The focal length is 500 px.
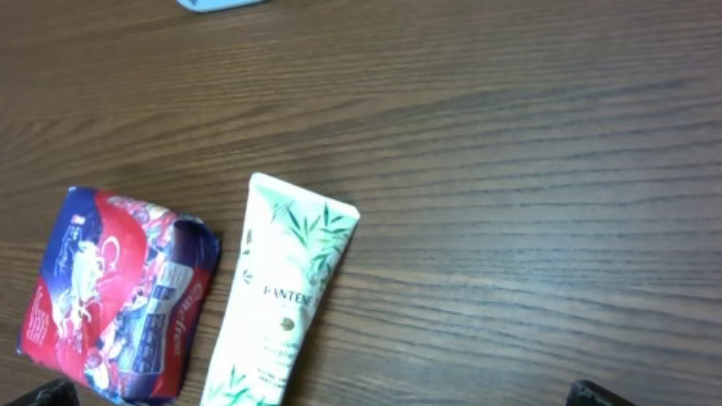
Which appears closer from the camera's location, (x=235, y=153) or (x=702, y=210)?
(x=702, y=210)

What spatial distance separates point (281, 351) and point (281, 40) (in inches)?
9.59

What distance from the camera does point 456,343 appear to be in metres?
0.297

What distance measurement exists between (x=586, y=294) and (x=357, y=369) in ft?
0.459

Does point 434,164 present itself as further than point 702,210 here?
Yes

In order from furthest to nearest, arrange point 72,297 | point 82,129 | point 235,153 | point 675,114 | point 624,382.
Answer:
1. point 82,129
2. point 235,153
3. point 72,297
4. point 675,114
5. point 624,382

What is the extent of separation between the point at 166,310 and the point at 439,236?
183 mm

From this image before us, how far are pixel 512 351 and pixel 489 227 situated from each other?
0.073 m

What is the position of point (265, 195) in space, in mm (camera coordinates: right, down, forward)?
(-59, -5, 304)

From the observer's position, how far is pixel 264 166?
1.212ft

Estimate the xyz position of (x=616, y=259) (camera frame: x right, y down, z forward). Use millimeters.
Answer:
(140, 32, 284)

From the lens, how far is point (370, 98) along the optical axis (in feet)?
1.171

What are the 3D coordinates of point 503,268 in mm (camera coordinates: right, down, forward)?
(84, 39, 300)

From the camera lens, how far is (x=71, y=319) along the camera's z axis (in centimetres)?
31.4

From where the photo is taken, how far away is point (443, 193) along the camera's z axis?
12.71 inches

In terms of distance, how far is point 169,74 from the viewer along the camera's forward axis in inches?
16.68

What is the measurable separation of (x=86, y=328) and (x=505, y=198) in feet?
0.919

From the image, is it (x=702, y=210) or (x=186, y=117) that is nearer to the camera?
(x=702, y=210)

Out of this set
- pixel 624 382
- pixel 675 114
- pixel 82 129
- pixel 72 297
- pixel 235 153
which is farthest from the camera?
pixel 82 129

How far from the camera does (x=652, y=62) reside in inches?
12.04

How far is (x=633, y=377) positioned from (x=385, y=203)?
0.169m

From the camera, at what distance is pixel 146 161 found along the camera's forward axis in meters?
0.407

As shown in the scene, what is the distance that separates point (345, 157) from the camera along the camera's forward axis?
1.150 ft
